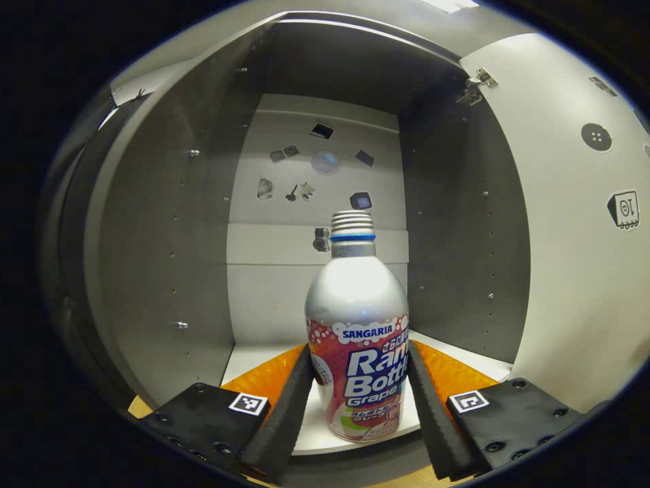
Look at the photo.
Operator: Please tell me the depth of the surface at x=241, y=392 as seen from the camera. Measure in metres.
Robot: 0.076 m.
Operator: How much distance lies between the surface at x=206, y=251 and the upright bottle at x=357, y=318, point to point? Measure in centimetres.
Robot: 22.7 cm.
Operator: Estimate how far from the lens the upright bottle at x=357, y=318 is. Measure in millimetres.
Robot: 94 mm.
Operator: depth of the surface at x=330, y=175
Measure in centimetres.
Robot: 41.5 cm.
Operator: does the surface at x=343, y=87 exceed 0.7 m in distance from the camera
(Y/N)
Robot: N.
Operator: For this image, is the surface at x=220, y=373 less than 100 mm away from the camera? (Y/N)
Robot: N.
